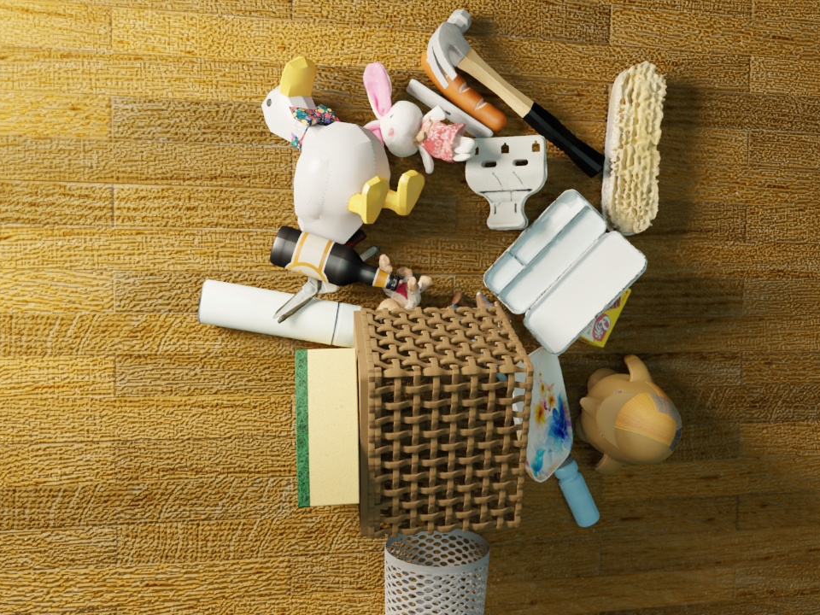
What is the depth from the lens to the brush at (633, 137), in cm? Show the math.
Opposite edges: (640, 62), (628, 235)
Actual span across the view ≈ 27.7 cm
Span in pixels = sqrt((640 - 628)^2 + (235 - 62)^2) = 173 px
Focal length ≈ 780 px
Distance = focal length * actual span / span in pixels = 780 * 27.7 / 173 = 124.9 cm
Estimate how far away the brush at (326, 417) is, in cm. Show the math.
Opposite edges: (324, 348), (328, 505)
Actual span across the view ≈ 21.7 cm
Span in pixels = sqrt((328 - 324)^2 + (505 - 348)^2) = 157 px
Distance = focal length * actual span / span in pixels = 780 * 21.7 / 157 = 107.8 cm
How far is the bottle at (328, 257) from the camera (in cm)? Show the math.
Opposite edges: (273, 242), (397, 285)
Actual span across the view ≈ 18.8 cm
Span in pixels = sqrt((397 - 273)^2 + (285 - 242)^2) = 131 px
Distance = focal length * actual span / span in pixels = 780 * 18.8 / 131 = 111.9 cm
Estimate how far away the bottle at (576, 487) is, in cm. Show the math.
Opposite edges: (563, 461), (592, 525)
Actual span across the view ≈ 11.3 cm
Span in pixels = sqrt((592 - 563)^2 + (525 - 461)^2) = 70 px
Distance = focal length * actual span / span in pixels = 780 * 11.3 / 70 = 125.9 cm
